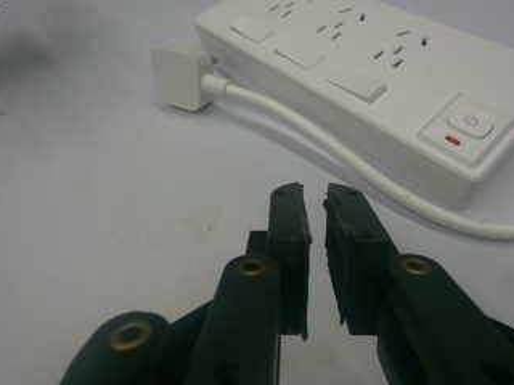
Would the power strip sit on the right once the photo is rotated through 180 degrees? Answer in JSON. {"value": "no"}
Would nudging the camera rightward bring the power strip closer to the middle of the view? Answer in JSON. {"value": "yes"}
